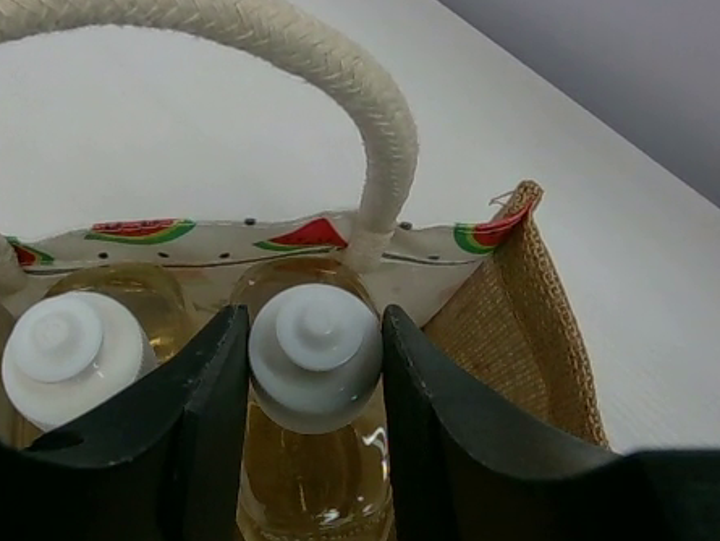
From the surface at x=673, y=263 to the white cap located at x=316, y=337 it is 12.2 in.
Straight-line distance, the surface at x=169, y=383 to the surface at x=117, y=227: 3.6 in.
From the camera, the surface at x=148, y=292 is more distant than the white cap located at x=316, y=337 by 2.1 in.
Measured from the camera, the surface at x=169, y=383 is 3.8 in away.
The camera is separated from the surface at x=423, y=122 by 15.9 in.
